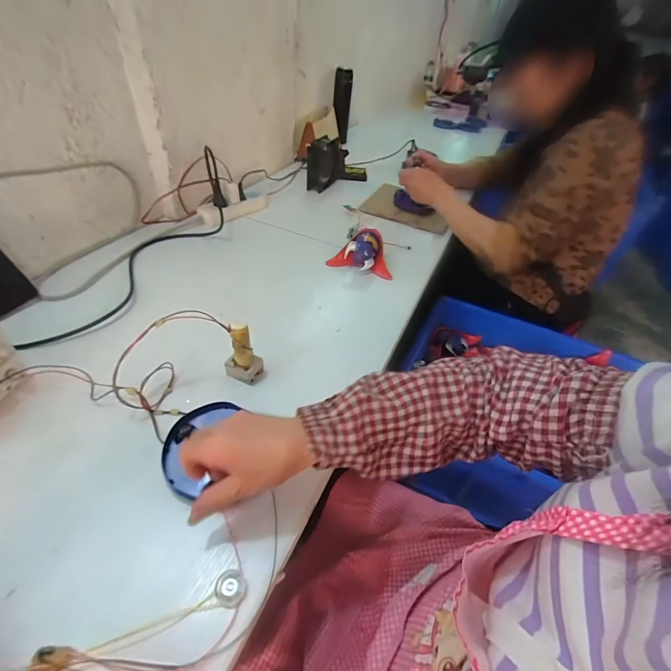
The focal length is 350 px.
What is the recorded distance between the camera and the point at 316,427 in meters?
0.314

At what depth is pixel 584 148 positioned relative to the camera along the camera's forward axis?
0.656 m

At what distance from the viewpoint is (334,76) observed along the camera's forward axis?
1052 mm

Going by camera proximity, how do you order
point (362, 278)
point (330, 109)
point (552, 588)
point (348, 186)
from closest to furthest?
point (552, 588)
point (362, 278)
point (348, 186)
point (330, 109)

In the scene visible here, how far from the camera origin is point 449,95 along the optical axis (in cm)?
204.3

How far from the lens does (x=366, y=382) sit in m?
0.350

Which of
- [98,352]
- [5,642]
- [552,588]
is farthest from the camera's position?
[98,352]

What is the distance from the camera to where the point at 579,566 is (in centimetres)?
22.4

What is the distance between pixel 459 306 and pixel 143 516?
30.39 inches

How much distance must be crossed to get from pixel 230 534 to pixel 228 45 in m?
0.851

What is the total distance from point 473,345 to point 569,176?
0.414 meters

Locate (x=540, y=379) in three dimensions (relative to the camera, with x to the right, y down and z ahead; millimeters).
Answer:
(182, 39, 315)

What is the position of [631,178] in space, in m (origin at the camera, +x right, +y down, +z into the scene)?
(0.586, -0.311, 0.699)

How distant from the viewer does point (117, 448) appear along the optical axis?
1.333 ft

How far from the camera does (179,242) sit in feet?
2.341

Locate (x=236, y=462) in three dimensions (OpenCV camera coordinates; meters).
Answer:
(-0.085, 0.109, 0.304)

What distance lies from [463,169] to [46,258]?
1003 millimetres

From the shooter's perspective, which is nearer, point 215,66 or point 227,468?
point 227,468

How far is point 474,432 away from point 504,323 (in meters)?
0.607

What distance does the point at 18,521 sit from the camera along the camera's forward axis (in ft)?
1.128

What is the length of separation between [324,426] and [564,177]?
680 millimetres

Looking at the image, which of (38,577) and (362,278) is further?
(362,278)

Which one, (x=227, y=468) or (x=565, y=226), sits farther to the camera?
(x=565, y=226)
